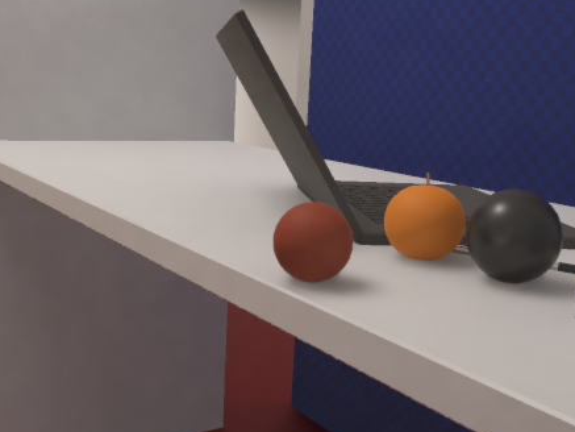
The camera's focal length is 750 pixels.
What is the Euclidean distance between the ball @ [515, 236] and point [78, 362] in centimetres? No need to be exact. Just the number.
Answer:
126
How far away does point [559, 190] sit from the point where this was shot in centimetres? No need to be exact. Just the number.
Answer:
125
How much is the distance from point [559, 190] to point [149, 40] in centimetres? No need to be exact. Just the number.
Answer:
87
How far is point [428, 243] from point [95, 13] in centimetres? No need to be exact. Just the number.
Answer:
110
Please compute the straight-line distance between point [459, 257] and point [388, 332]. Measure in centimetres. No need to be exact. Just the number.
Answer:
23
